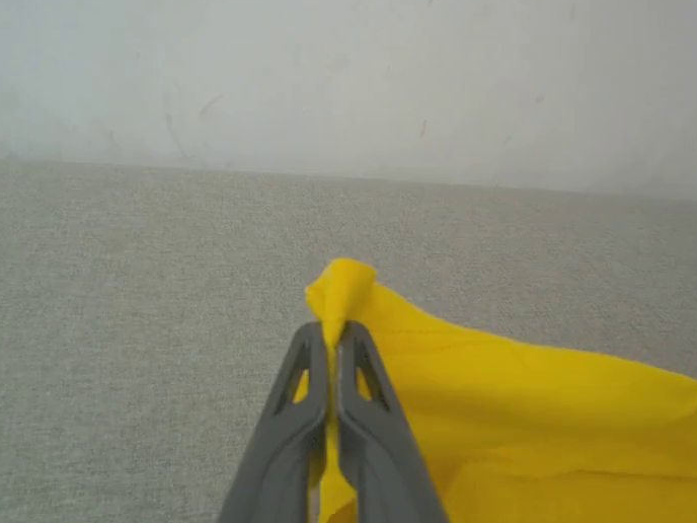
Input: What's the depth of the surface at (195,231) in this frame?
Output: About 32.9 cm from the camera.
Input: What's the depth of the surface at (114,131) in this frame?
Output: About 50.1 cm from the camera.
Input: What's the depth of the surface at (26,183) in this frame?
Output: About 35.1 cm from the camera.
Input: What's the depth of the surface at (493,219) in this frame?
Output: About 38.2 cm from the camera.
